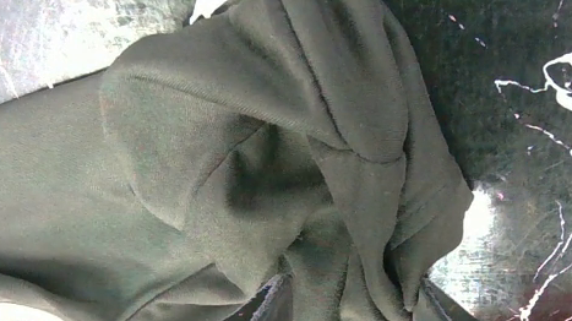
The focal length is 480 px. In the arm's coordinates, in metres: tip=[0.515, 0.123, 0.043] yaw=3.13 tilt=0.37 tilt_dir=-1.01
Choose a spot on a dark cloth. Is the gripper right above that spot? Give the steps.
Dark cloth: at (255, 143)
Going straight down, the gripper lands at: (357, 268)
Gap right in the image ≈ -0.032 m
Gap up in the image ≈ 0.039 m
Image right, in the arm's axes = (cos(yaw), sin(yaw)) = (cos(3.13), sin(3.13)) = (-1.000, 0.012)
Image up, in the arm's axes = (-sin(yaw), cos(yaw)) = (-0.012, -1.000)
Move = gap right × image right + gap up × image up = -0.032 × (-1.000, 0.012) + 0.039 × (-0.012, -1.000) = (0.032, -0.039) m
Target = tip + move = (0.515, 0.123) + (0.032, -0.039) = (0.547, 0.084) m
Length of the move = √(0.032² + (-0.039)²) = 0.050 m
Lined up (within 0.02 m)? 0.050 ≥ 0.02, so no
